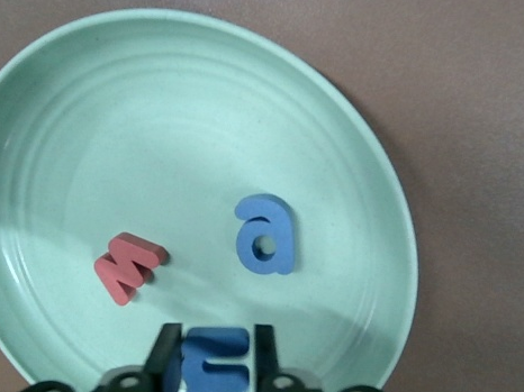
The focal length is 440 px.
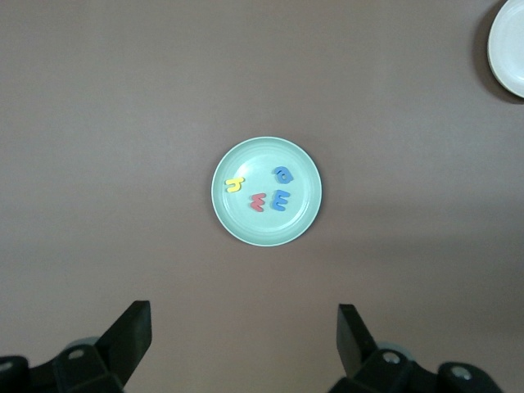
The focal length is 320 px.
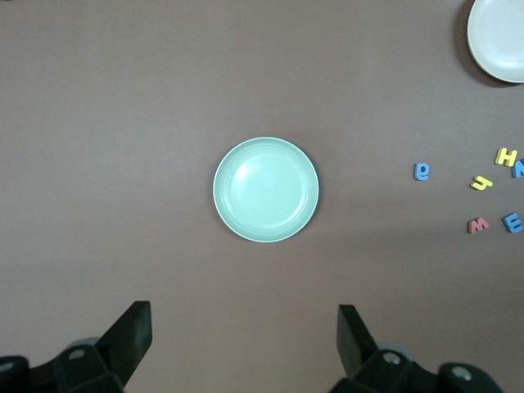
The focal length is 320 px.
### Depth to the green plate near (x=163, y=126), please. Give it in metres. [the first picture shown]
about 0.183 m

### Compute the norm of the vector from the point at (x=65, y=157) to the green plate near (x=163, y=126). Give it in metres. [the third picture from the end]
about 0.051 m

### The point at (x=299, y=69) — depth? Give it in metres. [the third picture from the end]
about 0.142 m

